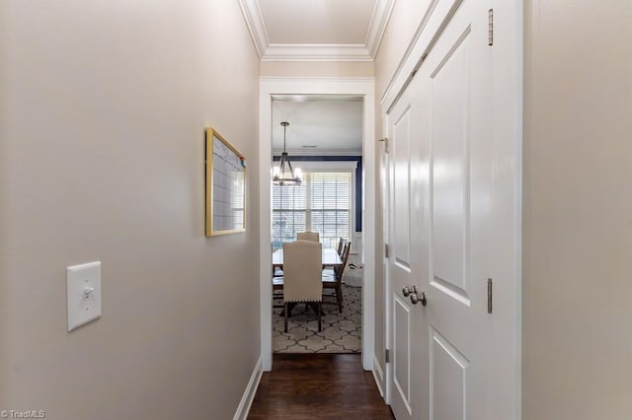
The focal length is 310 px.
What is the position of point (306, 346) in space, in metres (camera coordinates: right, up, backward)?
(-0.09, -1.33, -3.01)

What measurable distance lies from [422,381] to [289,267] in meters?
2.11

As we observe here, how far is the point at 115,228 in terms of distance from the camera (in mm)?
726

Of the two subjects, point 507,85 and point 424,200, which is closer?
point 507,85

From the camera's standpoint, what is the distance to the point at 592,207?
57 cm

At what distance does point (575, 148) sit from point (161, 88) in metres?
1.07

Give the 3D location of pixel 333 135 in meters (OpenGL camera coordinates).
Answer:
(0.30, 1.29, -5.34)

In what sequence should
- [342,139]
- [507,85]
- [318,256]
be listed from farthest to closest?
[342,139] → [318,256] → [507,85]

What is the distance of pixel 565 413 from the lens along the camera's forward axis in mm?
629

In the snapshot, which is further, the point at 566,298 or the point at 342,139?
the point at 342,139

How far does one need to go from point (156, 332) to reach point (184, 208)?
0.42 metres

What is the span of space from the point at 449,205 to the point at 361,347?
196 cm

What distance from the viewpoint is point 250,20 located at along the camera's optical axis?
2076 mm

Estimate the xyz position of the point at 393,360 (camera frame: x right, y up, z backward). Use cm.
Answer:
(49, -95, -196)

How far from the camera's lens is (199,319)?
49.9 inches

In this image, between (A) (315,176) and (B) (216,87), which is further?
(A) (315,176)

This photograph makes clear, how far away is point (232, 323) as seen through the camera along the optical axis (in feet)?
5.72

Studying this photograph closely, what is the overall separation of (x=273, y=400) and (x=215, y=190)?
1.59 m

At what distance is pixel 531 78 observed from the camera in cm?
72

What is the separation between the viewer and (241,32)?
1.96 meters

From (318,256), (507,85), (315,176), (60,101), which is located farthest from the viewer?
(315,176)

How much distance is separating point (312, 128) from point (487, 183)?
430cm

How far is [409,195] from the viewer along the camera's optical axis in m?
1.62
